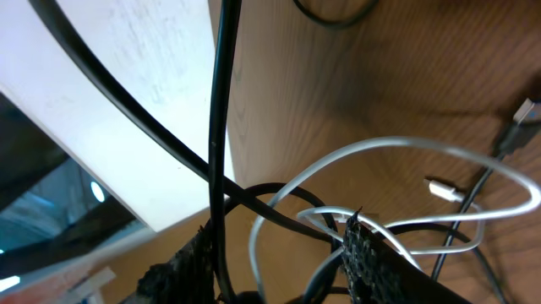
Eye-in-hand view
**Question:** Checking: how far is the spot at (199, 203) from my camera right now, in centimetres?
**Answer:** Roughly 104.5 cm.

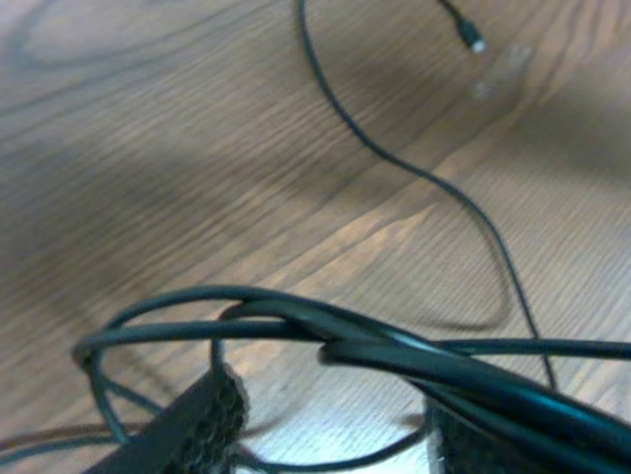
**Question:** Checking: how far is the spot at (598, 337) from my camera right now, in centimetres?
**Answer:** Roughly 29.8 cm.

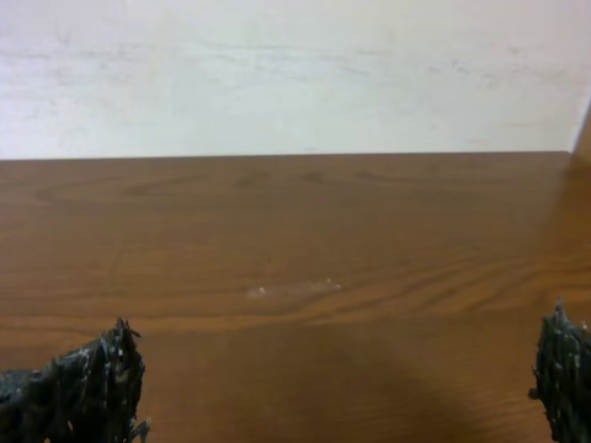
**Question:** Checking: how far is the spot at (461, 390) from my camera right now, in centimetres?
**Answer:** Roughly 26.7 cm.

